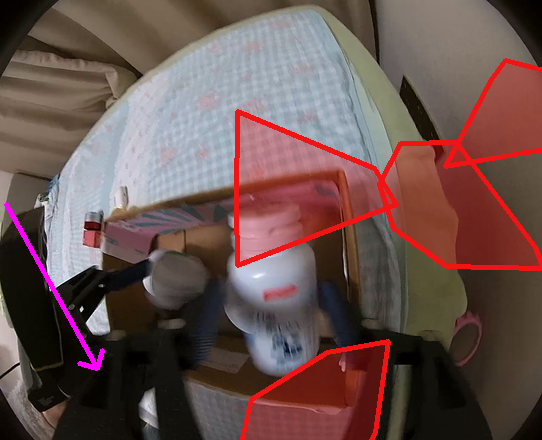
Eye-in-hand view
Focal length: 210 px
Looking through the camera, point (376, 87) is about 0.211 m away.
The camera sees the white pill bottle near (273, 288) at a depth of 0.084 m.
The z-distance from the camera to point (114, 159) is 0.410 m.
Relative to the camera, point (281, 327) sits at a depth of 0.090 m.
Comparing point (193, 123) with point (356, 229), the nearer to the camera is point (356, 229).
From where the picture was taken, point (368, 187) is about 0.199 m away.
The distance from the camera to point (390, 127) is 0.198 m.
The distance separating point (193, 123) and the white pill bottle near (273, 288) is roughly 0.334 m.
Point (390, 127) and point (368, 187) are 0.089 m apart.
